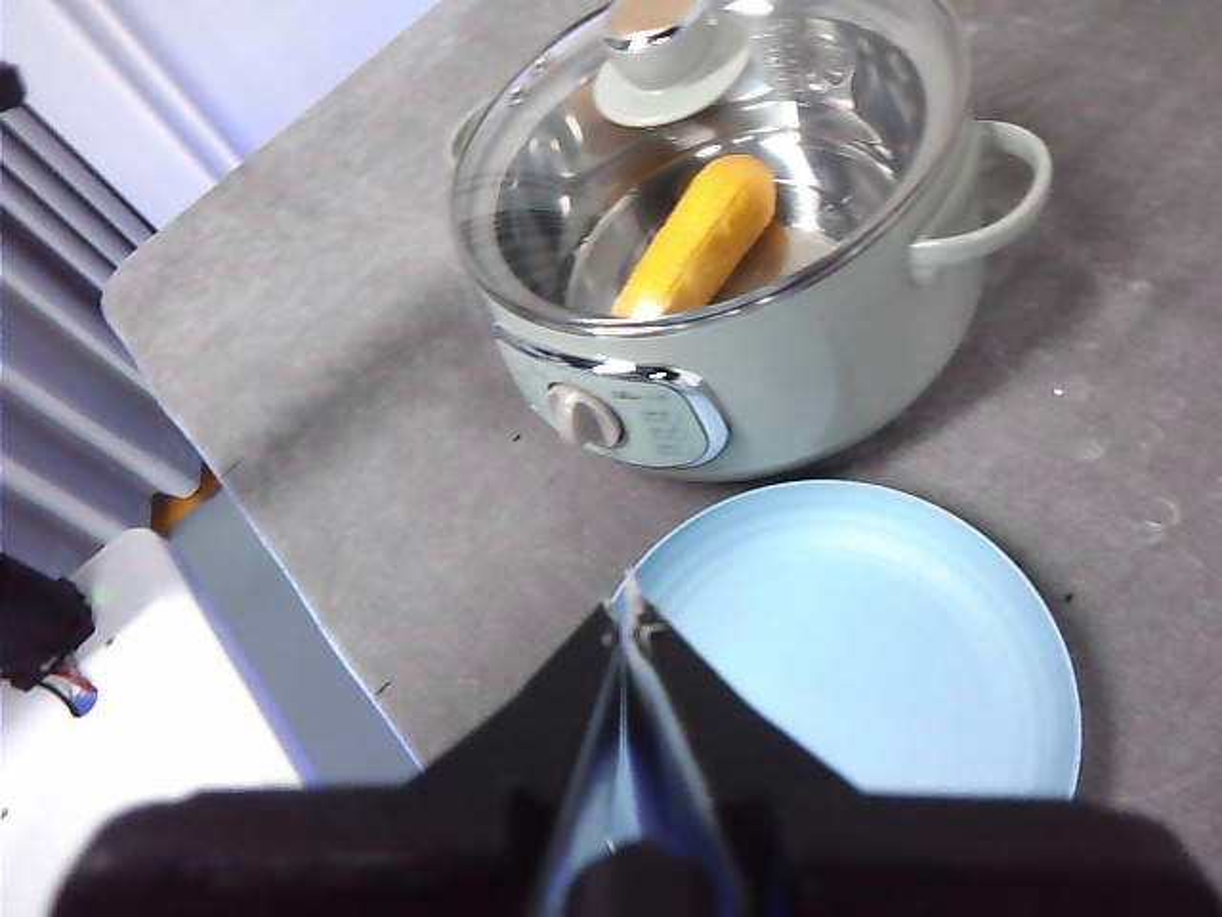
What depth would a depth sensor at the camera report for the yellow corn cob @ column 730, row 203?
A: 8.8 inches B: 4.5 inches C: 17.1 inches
C
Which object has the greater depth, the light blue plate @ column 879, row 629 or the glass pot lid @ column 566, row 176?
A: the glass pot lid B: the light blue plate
A
